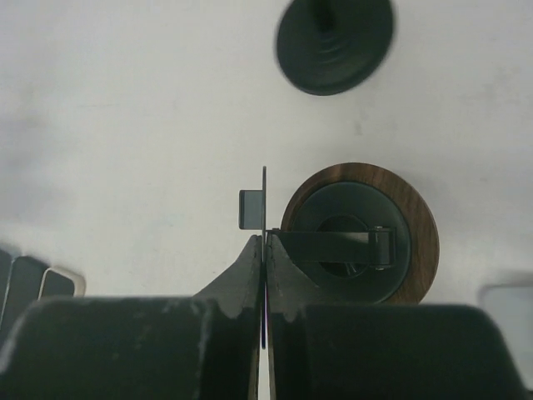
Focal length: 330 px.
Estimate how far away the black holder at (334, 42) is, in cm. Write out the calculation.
Actual span ≈ 10.3 cm
Edges: (276, 47), (388, 47)
Apparent span = 388 - 276 = 112 px
Distance = focal length * actual span / apparent span = 330 * 10.3 / 112 = 30.3 cm
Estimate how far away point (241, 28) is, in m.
0.354
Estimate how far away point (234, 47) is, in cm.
35.5
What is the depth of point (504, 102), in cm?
24.1
